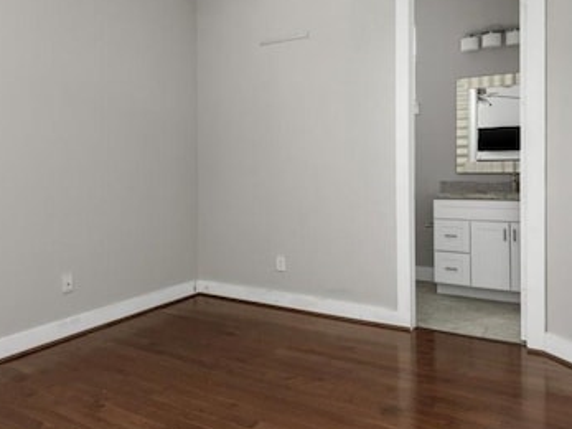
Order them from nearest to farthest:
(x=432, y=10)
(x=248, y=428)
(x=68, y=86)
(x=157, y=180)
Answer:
(x=248, y=428)
(x=68, y=86)
(x=157, y=180)
(x=432, y=10)

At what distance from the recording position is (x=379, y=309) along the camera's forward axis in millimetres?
3579

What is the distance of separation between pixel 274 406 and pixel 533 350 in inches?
66.0

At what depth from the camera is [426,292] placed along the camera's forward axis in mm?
4674

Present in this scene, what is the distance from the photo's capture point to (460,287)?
4.51 m

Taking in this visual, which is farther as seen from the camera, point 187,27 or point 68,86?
point 187,27

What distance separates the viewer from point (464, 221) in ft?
14.3

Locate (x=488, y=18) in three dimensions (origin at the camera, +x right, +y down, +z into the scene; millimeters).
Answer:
(1942, -1889, 4610)

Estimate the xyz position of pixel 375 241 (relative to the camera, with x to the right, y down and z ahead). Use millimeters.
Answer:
(631, 181, 3559)

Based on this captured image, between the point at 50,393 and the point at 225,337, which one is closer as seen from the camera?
the point at 50,393

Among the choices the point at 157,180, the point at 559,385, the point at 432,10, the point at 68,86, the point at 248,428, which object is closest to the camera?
the point at 248,428

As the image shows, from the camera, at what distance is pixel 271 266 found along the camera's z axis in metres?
4.03

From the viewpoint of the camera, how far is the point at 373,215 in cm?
354

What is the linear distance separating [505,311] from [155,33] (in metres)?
3.58

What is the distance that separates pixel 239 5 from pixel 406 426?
331 centimetres

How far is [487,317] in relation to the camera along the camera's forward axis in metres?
3.87

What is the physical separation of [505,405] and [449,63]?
11.3 feet

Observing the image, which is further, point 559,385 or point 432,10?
point 432,10

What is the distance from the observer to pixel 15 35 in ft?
9.11

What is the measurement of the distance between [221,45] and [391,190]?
194cm

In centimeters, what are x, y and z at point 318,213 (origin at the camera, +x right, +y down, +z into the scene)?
(25, -2, 378)

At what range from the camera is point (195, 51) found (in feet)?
13.8

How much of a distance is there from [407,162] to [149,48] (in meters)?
2.19
